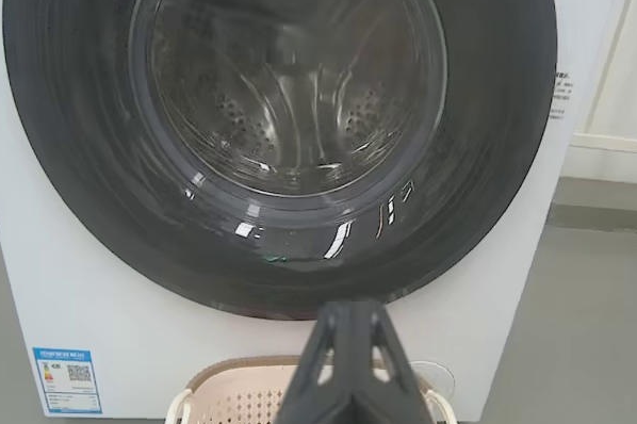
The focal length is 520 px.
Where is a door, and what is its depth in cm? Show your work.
Location: (76, 70)
Endpoints: (13, 88), (551, 88)
Apparent size = 551 − 13 = 538 px
Actual size ≈ 45.1 cm
Depth = focal length × actual size ÷ apparent size = 520 × 45.1 ÷ 538 = 43.6 cm
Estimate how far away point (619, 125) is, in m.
1.476
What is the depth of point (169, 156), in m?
0.505
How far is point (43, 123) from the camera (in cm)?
43.2
